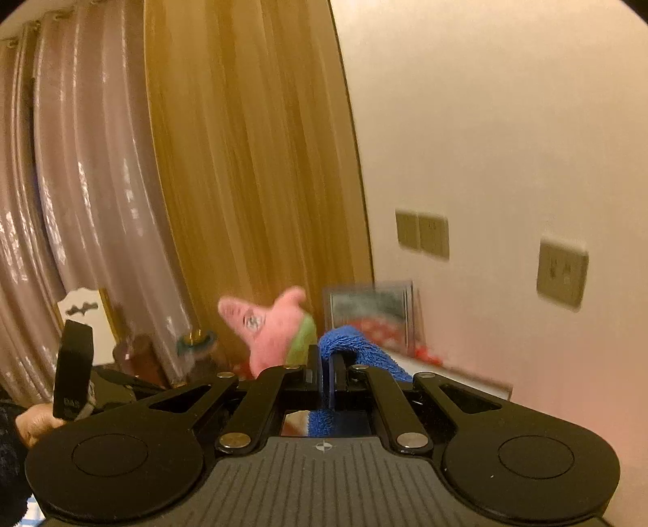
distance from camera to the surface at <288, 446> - 5.5 centimeters
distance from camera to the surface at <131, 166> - 118.3 centimeters
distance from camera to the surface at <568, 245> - 32.2 centimeters
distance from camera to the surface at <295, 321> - 69.6 centimeters
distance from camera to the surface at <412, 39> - 43.4 centimeters
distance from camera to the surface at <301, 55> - 62.0 centimeters
